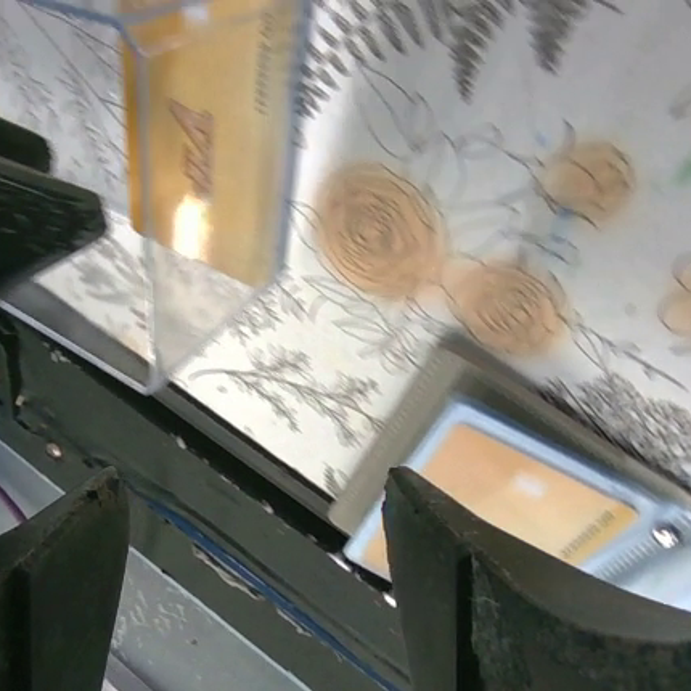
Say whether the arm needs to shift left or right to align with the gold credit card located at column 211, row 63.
Left.
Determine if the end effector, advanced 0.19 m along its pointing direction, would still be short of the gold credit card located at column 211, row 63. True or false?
False.
